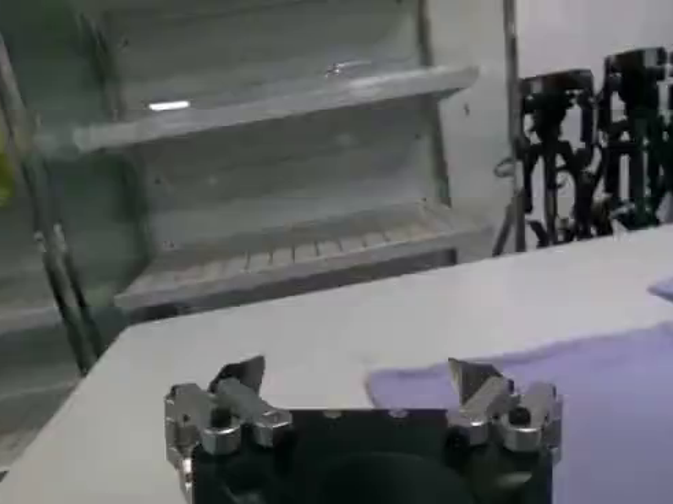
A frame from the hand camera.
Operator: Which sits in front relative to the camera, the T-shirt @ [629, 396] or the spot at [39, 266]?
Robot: Looks like the T-shirt @ [629, 396].
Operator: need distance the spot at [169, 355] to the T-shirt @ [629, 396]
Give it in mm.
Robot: Somewhere around 474 millimetres.
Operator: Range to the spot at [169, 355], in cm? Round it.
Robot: It's roughly 55 centimetres from the lens.
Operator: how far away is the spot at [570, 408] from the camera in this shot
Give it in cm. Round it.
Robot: 34 centimetres, roughly.
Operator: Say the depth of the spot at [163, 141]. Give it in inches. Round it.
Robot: Around 51 inches.
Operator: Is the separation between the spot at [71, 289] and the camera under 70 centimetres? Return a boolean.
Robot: False
